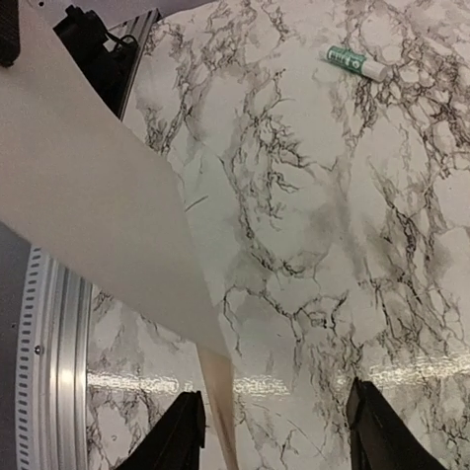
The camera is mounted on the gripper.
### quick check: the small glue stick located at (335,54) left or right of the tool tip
right

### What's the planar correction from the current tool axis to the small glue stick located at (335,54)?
right: 0.081 m, up: 0.120 m

